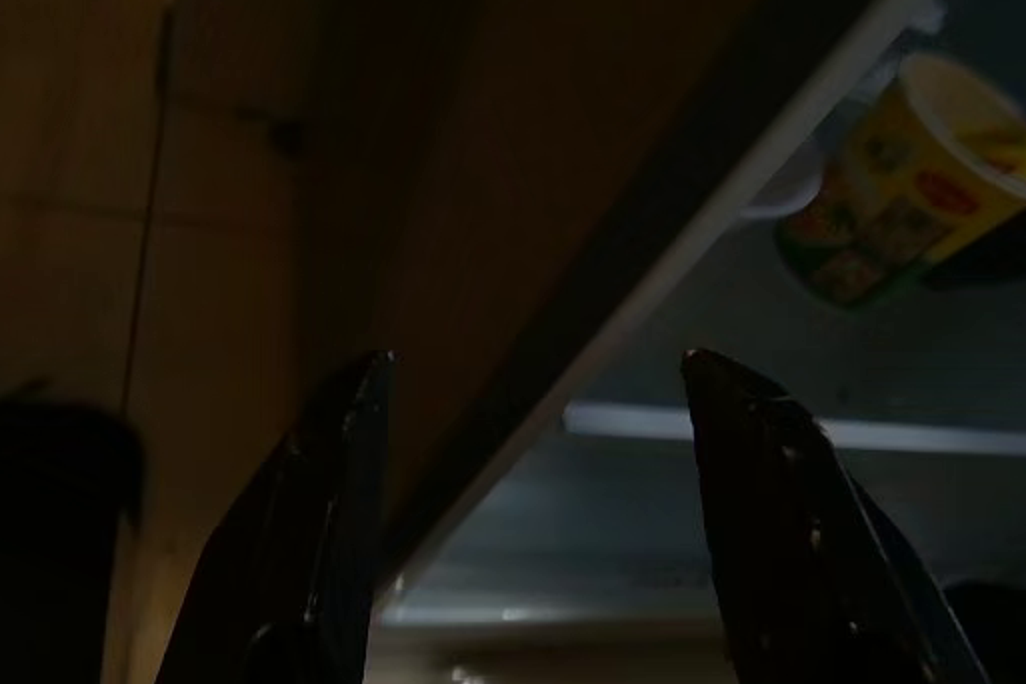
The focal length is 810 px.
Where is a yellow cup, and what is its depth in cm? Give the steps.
Pixel: (905, 183)
Endpoints: (845, 307), (1005, 97)
Size in pixels = √((1005 − 845)² + (307 − 97)²) = 264 px
True size ≈ 12.5 cm
Depth = focal length × true size ÷ size in pixels = 810 × 12.5 ÷ 264 = 38.4 cm
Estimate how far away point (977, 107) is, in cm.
39.5
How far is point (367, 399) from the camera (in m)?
0.094
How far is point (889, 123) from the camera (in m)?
0.365
